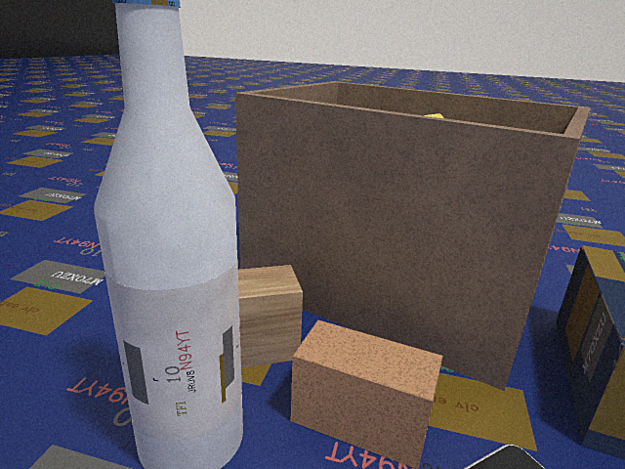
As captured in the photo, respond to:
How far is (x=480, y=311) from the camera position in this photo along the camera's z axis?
36.5 centimetres

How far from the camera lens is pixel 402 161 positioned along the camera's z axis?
0.358m

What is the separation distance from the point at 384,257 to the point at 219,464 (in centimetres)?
21.4

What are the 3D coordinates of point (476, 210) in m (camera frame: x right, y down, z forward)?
(0.128, -0.019, 0.339)

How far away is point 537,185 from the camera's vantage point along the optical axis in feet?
1.014

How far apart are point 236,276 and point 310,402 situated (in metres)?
0.122

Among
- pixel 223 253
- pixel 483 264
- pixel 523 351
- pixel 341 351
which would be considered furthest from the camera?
pixel 523 351

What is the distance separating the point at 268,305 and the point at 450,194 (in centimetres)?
17.6

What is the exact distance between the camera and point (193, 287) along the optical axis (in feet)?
0.764

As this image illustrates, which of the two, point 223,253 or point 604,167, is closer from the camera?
point 223,253

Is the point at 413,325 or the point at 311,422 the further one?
the point at 413,325

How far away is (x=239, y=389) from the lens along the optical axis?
0.983 ft

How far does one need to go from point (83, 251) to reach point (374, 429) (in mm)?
457

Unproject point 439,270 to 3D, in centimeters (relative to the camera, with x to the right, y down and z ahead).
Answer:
(11.0, 3.1, 37.2)

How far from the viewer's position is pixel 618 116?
1.960 meters

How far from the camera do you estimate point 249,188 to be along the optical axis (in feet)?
1.508

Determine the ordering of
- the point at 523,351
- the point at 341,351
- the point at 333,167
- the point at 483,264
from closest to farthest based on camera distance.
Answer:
the point at 341,351 < the point at 483,264 < the point at 333,167 < the point at 523,351

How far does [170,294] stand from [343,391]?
0.146 m

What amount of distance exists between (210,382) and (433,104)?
0.406 meters

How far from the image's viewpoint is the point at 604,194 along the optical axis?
0.899 metres

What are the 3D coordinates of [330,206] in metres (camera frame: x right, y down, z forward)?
(0.017, -0.026, 0.412)

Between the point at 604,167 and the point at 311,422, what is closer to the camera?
the point at 311,422

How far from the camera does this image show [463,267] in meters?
0.360
